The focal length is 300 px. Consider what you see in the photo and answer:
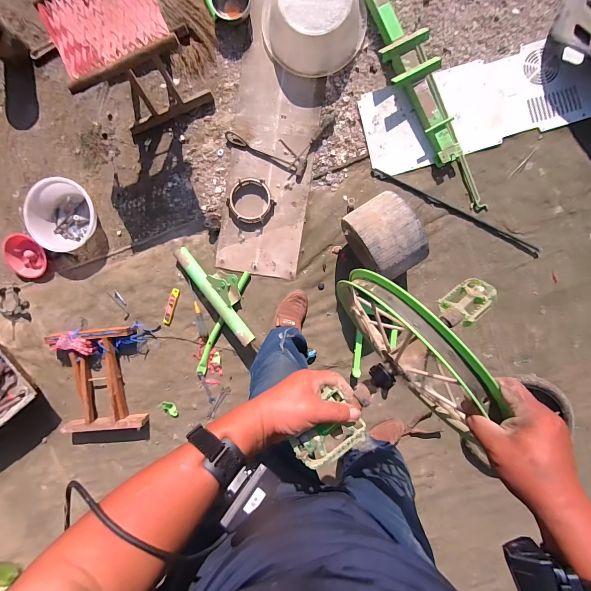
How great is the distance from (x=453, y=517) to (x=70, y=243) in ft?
5.709

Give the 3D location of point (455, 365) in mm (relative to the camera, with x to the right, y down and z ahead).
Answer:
(179, 79, 342)

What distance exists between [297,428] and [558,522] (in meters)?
0.251

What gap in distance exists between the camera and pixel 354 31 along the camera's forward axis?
3.192 ft

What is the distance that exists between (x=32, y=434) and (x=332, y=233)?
4.648ft

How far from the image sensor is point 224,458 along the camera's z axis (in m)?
0.322

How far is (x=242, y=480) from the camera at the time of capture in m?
0.336

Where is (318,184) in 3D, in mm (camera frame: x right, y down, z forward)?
(81, -396, 1085)

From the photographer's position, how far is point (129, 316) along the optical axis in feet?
3.797

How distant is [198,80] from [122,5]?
0.991 ft

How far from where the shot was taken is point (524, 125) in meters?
1.030

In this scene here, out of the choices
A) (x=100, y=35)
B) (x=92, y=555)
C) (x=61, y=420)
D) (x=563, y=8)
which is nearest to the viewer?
(x=92, y=555)

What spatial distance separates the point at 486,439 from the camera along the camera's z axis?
32.0 centimetres

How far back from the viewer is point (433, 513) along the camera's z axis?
1.185 metres

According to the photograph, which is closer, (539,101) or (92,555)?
(92,555)

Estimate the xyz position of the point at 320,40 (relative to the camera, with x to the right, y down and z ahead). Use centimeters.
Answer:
(7.9, -81.1, 97.2)

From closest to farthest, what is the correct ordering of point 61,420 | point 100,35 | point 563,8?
point 100,35, point 563,8, point 61,420

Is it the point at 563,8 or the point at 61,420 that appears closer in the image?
the point at 563,8

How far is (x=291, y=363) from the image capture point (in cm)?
72.8

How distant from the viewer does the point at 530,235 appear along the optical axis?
106.8 cm

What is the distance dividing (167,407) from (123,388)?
181 millimetres

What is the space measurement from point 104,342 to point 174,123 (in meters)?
0.825
